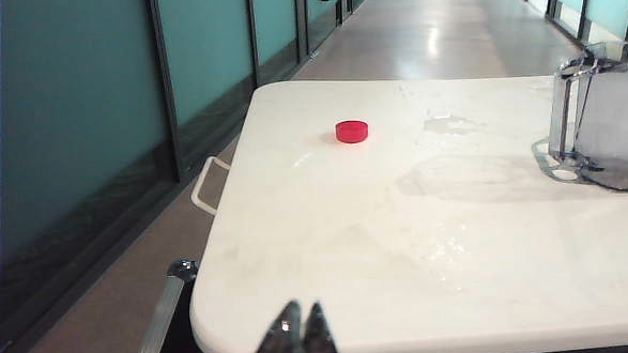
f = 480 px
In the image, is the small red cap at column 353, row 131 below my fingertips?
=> No.
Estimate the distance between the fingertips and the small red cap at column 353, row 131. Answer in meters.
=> Looks like 0.383 meters.
